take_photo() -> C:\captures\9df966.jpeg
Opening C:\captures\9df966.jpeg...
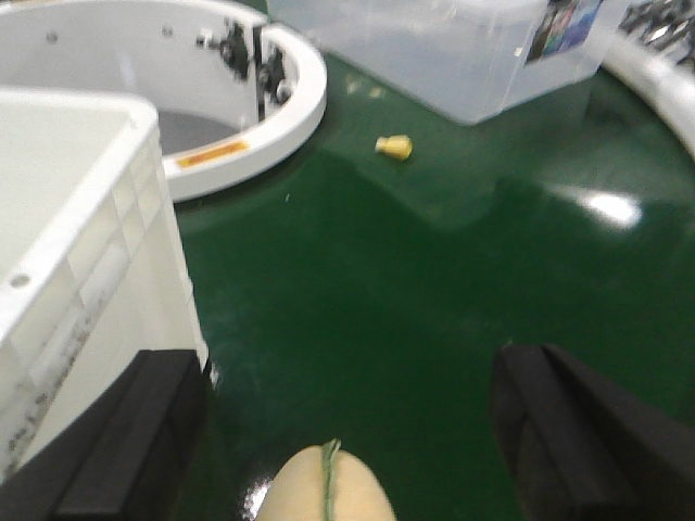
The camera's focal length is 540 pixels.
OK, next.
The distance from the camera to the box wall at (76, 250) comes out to 22.7 cm.
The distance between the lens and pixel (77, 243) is 22.7 cm.
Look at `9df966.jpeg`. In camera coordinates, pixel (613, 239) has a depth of 57.6 cm.
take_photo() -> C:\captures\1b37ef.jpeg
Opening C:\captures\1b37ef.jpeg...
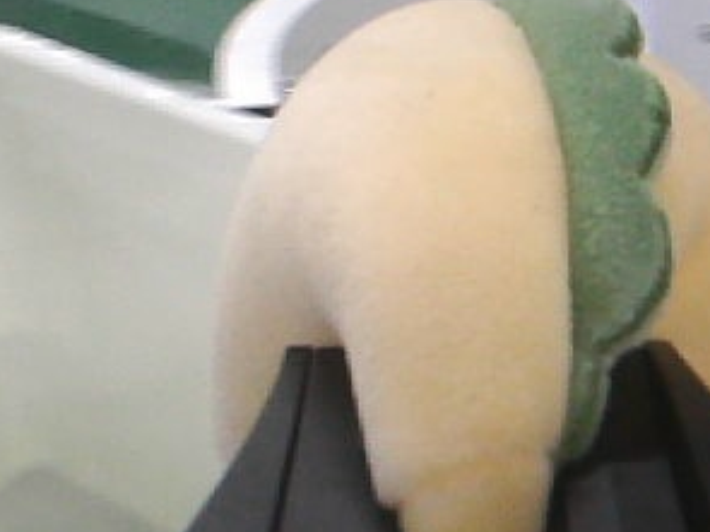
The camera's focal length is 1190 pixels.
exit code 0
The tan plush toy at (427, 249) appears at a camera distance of 10.5 cm.
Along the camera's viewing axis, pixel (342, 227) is 11.2 cm out.
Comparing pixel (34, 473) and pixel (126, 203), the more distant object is pixel (34, 473).
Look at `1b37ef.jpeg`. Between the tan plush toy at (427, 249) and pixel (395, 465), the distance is 2.0 cm.
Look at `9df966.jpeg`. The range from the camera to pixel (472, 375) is 44.0 cm.
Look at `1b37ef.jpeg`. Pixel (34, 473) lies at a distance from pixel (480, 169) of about 48.2 cm.
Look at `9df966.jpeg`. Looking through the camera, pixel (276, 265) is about 52.7 cm away.
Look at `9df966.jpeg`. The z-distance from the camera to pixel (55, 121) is 30.4 cm.
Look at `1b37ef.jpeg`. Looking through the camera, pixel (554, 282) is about 10.1 cm away.
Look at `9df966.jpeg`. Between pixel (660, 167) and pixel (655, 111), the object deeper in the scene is pixel (655, 111).
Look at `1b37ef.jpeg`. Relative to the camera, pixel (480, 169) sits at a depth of 10.9 cm.
